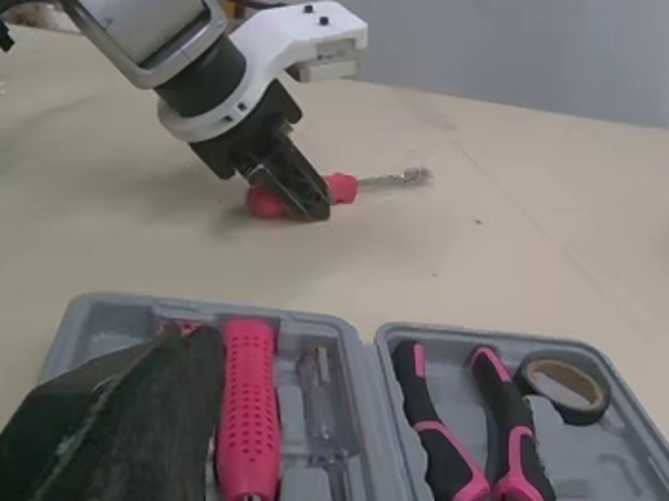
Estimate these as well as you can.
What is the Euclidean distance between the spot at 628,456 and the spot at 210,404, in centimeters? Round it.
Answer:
It comes to 25 cm.
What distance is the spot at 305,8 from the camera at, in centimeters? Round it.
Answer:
I'd estimate 43 cm.
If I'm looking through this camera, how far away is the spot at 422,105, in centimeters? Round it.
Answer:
Estimated at 76 cm.
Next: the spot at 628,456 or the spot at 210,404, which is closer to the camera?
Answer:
Looks like the spot at 210,404.
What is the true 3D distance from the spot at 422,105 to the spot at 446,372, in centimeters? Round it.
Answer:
About 47 cm apart.
